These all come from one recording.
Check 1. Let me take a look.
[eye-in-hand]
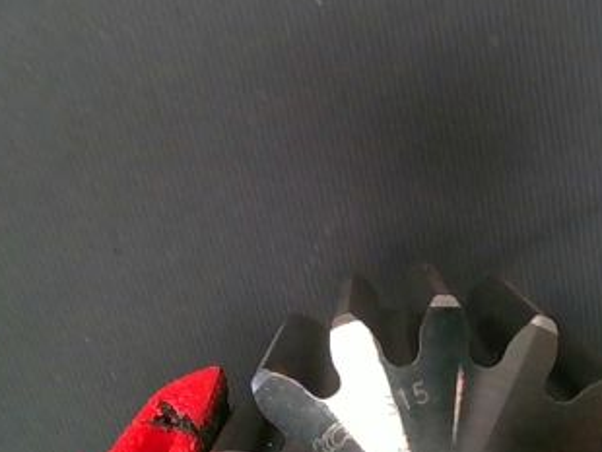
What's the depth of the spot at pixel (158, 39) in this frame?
By my estimate, the spot at pixel (158, 39) is 5.1 inches from the camera.
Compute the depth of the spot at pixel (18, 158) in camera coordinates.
From where the picture was taken, the spot at pixel (18, 158) is about 5.3 inches away.
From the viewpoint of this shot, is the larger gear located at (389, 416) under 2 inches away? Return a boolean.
False
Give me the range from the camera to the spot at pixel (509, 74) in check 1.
The scene depth at the spot at pixel (509, 74) in check 1 is 5.1 inches.
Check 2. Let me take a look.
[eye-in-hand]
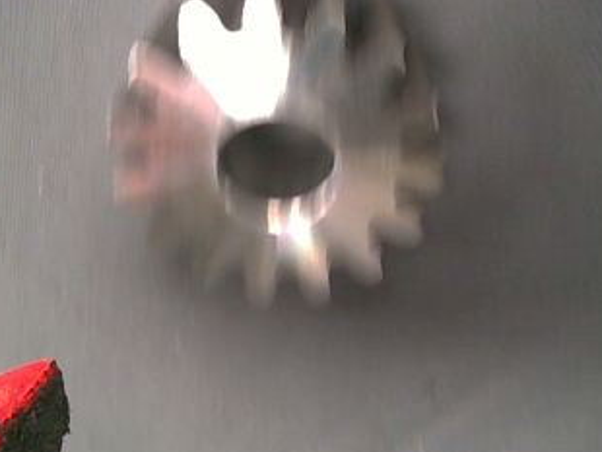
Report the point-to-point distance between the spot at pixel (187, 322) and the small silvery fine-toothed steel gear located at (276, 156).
The direct distance between the spot at pixel (187, 322) and the small silvery fine-toothed steel gear located at (276, 156) works out to 1.7 inches.
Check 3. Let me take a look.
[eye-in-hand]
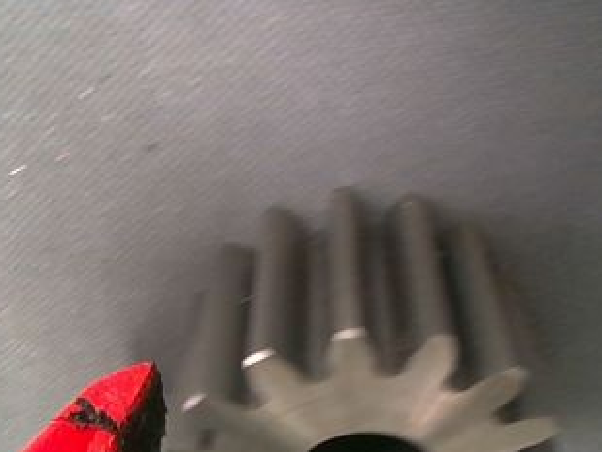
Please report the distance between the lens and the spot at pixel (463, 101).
Looking through the camera, the spot at pixel (463, 101) is about 3.3 inches away.
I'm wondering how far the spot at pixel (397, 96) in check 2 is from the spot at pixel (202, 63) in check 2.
The distance from the spot at pixel (202, 63) in check 2 to the spot at pixel (397, 96) in check 2 is 1.1 inches.
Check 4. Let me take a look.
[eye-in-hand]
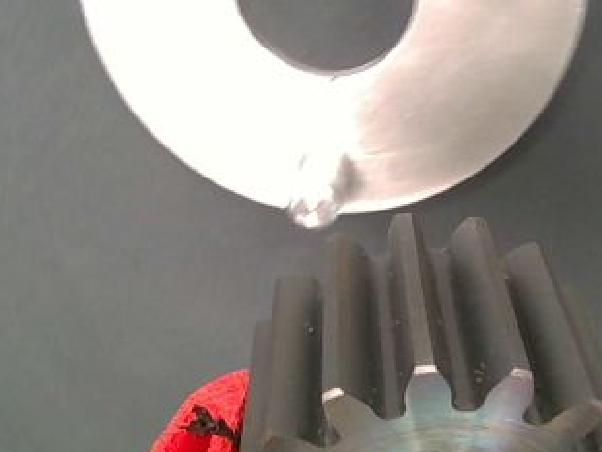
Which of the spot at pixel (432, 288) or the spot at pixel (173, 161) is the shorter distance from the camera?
Out of the spot at pixel (432, 288) and the spot at pixel (173, 161), closest to the camera is the spot at pixel (432, 288).
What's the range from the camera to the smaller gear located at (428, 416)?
The distance between the camera and the smaller gear located at (428, 416) comes out to 2.8 inches.
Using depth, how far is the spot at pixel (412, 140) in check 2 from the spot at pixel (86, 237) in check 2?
The 3D distance between the spot at pixel (412, 140) in check 2 and the spot at pixel (86, 237) in check 2 comes to 2.3 inches.
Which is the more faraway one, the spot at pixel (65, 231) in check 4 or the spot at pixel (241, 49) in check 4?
Between the spot at pixel (65, 231) in check 4 and the spot at pixel (241, 49) in check 4, the one lying at greater depth is the spot at pixel (65, 231) in check 4.
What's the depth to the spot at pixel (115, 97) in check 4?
The range from the camera to the spot at pixel (115, 97) in check 4 is 9.1 inches.
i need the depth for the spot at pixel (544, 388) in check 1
The camera is separated from the spot at pixel (544, 388) in check 1 by 2.9 inches.
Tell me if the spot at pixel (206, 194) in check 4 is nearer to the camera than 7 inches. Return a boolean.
False
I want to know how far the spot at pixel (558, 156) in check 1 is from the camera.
By my estimate, the spot at pixel (558, 156) in check 1 is 5.3 inches from the camera.
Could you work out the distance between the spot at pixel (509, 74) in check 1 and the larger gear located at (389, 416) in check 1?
The 3D distance between the spot at pixel (509, 74) in check 1 and the larger gear located at (389, 416) in check 1 comes to 3.0 inches.
